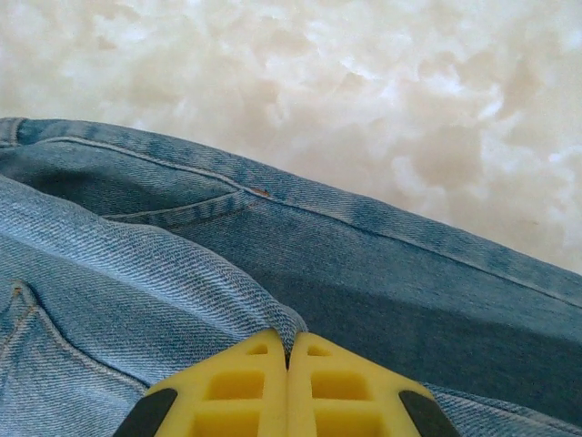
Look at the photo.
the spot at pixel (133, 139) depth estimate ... 18.4 cm.
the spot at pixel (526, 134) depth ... 19.7 cm.
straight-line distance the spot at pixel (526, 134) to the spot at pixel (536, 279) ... 8.0 cm.
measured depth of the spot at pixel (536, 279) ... 19.0 cm.
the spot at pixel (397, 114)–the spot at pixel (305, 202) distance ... 7.3 cm.
